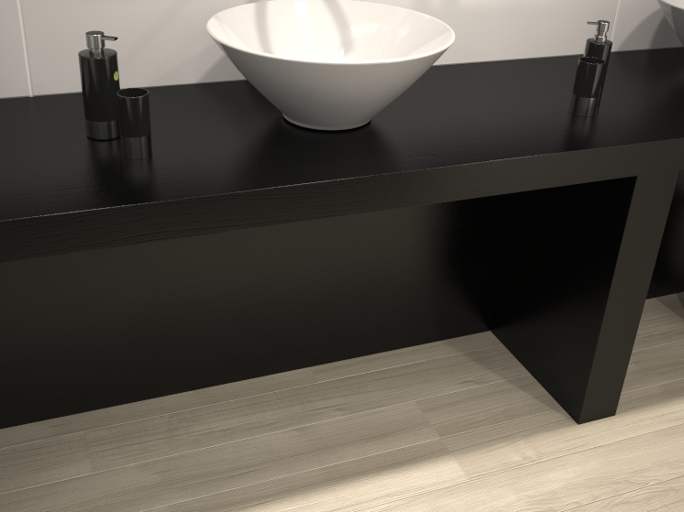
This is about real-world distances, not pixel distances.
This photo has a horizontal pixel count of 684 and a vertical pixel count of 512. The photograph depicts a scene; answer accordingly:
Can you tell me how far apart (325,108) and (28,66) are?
75 centimetres

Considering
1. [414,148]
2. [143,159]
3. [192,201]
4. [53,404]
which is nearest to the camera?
[192,201]

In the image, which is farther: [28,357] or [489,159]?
[28,357]

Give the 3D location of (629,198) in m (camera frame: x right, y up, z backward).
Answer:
(0.69, 0.14, -1.96)

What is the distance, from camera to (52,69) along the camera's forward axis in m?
1.93

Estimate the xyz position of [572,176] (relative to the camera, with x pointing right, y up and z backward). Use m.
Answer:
(0.52, 0.18, -1.84)

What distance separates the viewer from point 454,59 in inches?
92.2

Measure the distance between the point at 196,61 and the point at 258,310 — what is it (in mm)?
701

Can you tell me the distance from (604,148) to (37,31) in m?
1.34

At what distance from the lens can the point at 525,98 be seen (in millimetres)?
2105

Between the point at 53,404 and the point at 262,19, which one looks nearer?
the point at 262,19

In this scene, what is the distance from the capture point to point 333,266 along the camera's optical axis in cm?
231

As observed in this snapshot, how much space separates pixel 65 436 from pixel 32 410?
117 millimetres

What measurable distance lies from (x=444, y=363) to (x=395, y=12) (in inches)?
42.4

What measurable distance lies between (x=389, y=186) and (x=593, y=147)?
503mm

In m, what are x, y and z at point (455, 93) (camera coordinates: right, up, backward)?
(0.30, 0.42, -2.11)

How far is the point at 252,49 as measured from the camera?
1918 mm

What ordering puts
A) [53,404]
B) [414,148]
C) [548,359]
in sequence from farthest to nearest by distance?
[548,359]
[53,404]
[414,148]

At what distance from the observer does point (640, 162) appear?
189cm

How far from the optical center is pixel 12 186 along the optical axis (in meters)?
1.51

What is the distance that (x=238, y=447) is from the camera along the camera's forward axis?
2.15 metres

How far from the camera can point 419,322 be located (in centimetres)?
254

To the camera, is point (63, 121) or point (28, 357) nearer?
point (63, 121)
